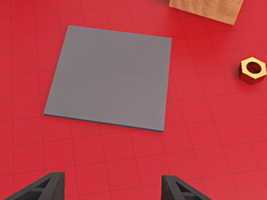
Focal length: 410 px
Q1. Where along the depth axis is the tile located at (x=112, y=78), counting from the camera? A rough figure will do.
A1. 28 cm

Q2. How do the nut located at (x=254, y=66) and pixel (x=189, y=178) compare, which is closer to the camera?
A2. pixel (x=189, y=178)

Q3. Need depth of pixel (x=97, y=110) from the camera. A rough figure will do.
A3. 26 cm

